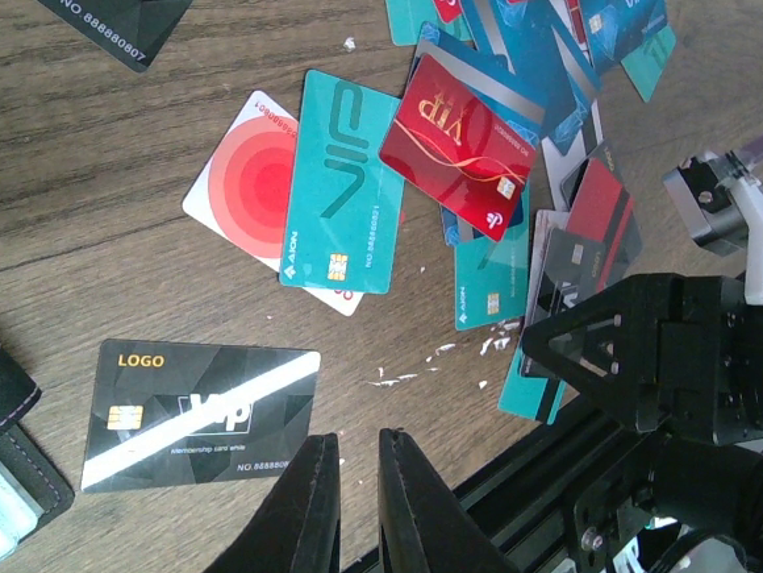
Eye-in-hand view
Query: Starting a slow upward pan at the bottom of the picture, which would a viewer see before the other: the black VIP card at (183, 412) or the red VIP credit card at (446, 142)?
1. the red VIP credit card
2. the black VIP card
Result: 2
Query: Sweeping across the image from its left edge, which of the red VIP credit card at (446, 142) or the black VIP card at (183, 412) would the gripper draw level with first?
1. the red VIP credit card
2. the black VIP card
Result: 2
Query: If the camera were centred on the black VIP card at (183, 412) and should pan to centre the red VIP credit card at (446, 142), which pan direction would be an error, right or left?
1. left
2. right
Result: 1
